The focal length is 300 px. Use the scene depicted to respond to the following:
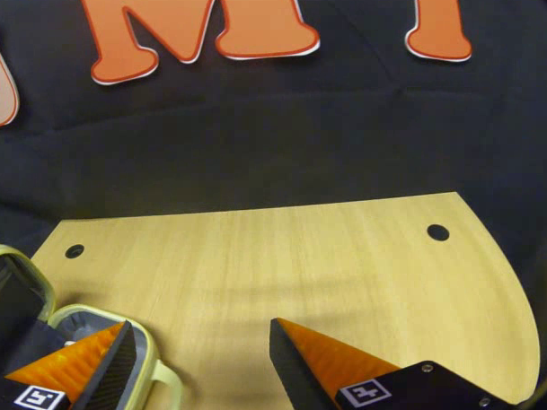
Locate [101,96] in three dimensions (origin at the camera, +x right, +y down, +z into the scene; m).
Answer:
(-0.278, -0.213, 0.390)

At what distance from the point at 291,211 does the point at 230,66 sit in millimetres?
392

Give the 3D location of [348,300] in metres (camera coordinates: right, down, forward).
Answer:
(0.140, 0.185, 0.475)

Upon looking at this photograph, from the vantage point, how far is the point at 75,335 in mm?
373

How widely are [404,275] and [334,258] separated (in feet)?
0.49

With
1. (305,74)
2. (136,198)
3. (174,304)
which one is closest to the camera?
(305,74)

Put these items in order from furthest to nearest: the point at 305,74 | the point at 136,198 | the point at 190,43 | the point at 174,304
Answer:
the point at 136,198
the point at 174,304
the point at 305,74
the point at 190,43

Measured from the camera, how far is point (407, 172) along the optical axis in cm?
60.7

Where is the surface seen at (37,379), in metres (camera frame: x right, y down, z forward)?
(-0.081, 0.079, 0.061)

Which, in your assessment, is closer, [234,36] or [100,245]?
[234,36]

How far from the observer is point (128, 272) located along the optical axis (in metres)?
0.53

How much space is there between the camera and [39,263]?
538 mm

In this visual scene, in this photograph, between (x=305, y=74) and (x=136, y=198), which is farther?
(x=136, y=198)

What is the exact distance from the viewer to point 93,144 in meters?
0.47

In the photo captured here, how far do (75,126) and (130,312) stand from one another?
41.8 cm

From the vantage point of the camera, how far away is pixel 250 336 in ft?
1.39

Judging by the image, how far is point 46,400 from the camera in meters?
0.05

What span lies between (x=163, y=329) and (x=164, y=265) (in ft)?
0.55

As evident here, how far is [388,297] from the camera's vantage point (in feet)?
1.54

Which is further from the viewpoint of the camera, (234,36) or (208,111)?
(208,111)

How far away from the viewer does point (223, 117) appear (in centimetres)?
46.6

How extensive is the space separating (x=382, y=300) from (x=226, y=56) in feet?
1.70

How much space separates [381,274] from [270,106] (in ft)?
1.30
